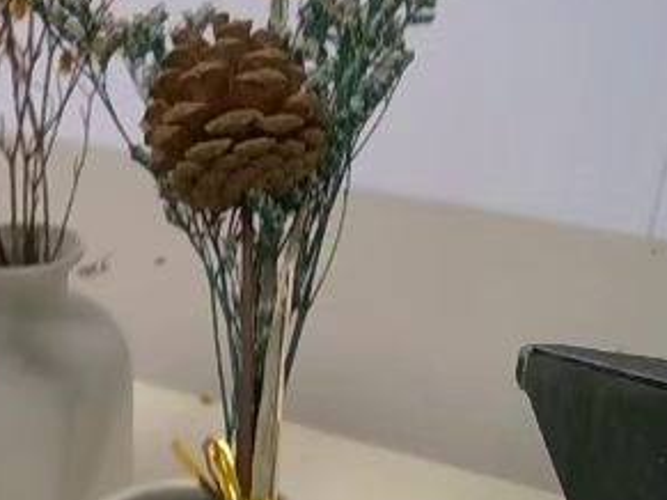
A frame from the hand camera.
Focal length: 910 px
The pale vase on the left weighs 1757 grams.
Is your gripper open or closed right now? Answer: I can't tell from this view, since I can't see a pair of fingers clearly.
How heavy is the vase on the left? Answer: It weighs 1757 grams.
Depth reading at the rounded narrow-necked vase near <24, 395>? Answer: 27.2 cm
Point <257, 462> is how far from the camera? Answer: 18.0 cm
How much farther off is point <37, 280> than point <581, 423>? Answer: 17.9 cm
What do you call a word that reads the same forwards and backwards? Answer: It's called a palindrome.
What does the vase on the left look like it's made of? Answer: Ceramic, most likely
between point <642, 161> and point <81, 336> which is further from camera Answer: point <642, 161>
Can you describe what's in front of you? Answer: A big brown pine cone on a stem stands among bluish-green dried sprigs, with a shiny gold tie near the bottom. To the left is a pale vase holding thin dry stems, and a dark, angled object pokes in at the lower right. Behind them is a plain, light-coloured background.
